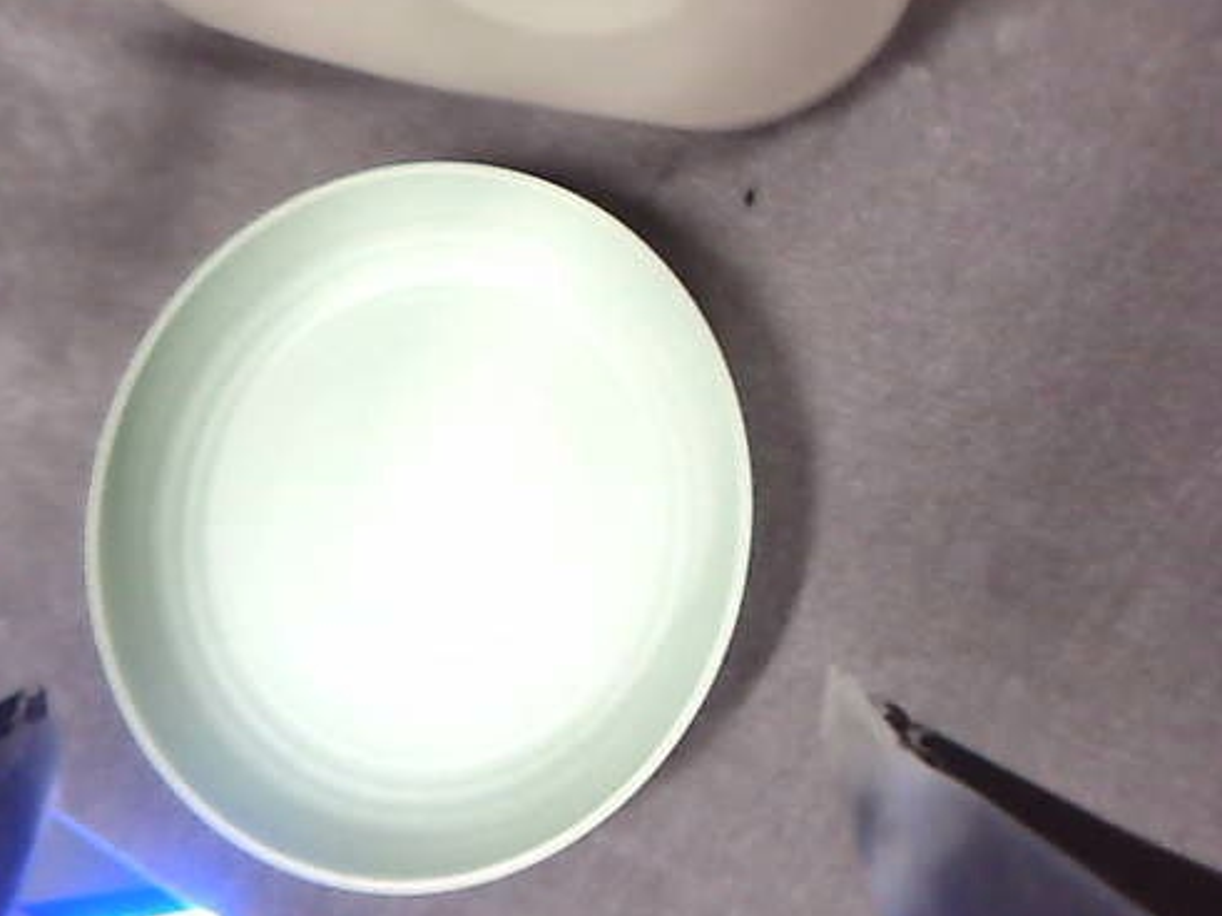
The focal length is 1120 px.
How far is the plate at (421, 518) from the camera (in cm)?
30.7
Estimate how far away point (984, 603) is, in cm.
27.2
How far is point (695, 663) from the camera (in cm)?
27.8
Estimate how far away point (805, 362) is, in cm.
29.5
